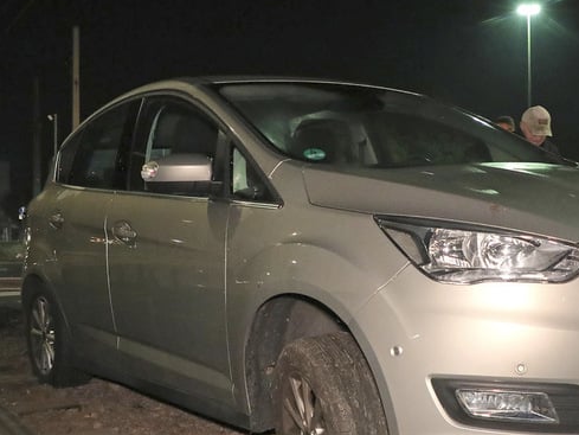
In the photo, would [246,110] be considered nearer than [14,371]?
Yes

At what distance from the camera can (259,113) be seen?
4847 mm

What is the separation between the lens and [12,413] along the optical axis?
21.6 feet

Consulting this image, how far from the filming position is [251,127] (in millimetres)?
4613

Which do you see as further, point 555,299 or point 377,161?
point 377,161

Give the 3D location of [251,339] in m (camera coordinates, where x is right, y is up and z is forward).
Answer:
(-0.16, -0.51, 4.35)

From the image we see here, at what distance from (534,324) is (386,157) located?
5.65 ft

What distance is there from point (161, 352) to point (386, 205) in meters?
1.81

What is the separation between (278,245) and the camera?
4.13 m

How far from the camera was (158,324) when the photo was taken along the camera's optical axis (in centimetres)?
513

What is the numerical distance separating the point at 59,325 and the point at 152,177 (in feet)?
7.12

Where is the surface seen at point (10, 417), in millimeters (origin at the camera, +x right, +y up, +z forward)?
(-1666, -1201, 6366)

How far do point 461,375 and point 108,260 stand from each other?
268 centimetres

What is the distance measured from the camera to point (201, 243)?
4.66 m

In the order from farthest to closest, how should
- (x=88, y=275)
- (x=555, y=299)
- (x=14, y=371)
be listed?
(x=14, y=371) > (x=88, y=275) > (x=555, y=299)

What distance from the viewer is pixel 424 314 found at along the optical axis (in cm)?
352

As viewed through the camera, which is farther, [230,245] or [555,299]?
[230,245]

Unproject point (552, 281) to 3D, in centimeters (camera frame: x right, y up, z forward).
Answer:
(89, -21, 345)

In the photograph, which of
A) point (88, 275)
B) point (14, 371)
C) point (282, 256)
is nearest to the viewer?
point (282, 256)

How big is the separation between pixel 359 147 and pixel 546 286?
1687mm

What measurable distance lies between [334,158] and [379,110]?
0.76m

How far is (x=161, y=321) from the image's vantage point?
5.09 metres

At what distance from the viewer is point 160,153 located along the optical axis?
5.52 meters
